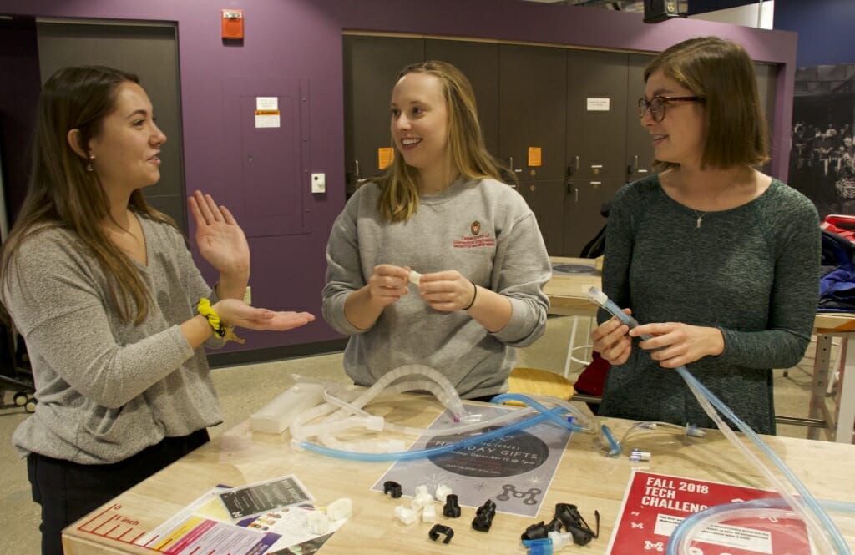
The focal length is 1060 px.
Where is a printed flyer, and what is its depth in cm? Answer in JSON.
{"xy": [488, 465], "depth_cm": 169.4}
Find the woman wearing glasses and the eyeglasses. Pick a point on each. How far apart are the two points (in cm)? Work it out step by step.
Woman wearing glasses: at (705, 249), depth ≈ 183.9 cm
Eyeglasses: at (661, 105), depth ≈ 184.1 cm
Offset across the image ≈ 26.1 cm
Depth offset = 184.1 − 183.9 = 0.2 cm
Total distance = √(offset across the image² + depth offset²) = √(26.1² + 0.2²) = 26.1 cm
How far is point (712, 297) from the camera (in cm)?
183.2
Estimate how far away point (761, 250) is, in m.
1.81
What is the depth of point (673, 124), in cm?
183.3
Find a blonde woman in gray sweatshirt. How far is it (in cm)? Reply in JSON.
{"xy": [437, 249], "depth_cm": 200.8}
